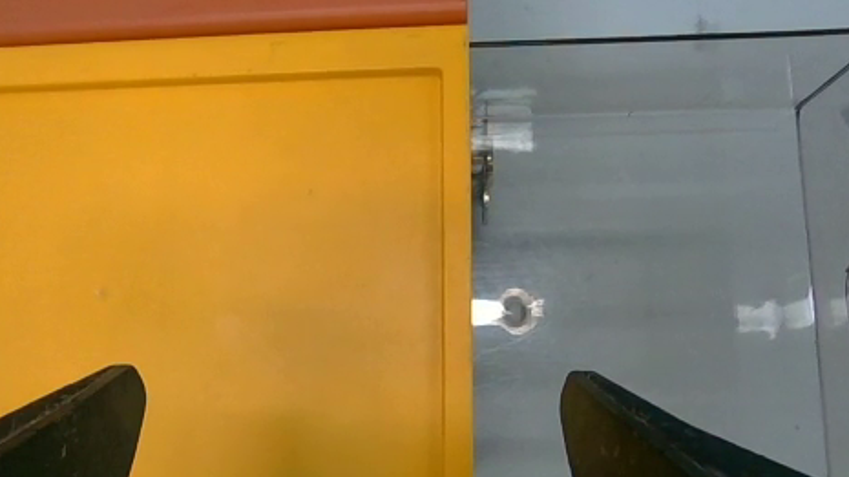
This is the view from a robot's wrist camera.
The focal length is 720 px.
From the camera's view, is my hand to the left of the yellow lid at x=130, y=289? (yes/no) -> No.
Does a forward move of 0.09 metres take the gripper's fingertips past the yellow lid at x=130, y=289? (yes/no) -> Yes.
